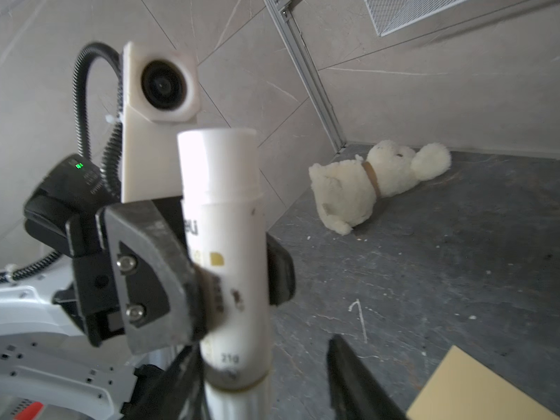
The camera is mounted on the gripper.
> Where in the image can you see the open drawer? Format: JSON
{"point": null}
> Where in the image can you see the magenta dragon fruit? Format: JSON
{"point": null}
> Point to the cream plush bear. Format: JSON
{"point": [374, 182]}
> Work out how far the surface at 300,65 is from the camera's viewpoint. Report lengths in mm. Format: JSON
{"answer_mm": 707}
